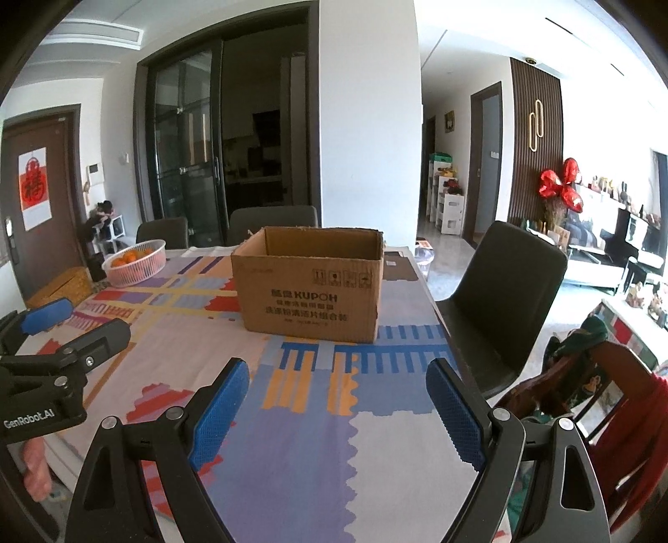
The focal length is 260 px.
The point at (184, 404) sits 28.4 cm from the camera.
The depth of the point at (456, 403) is 7.9 cm.
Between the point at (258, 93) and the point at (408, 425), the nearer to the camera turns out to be the point at (408, 425).
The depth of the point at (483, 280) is 74.2 cm.
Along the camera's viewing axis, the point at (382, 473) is 21.6 cm out.
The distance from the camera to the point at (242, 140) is 311.8 cm.
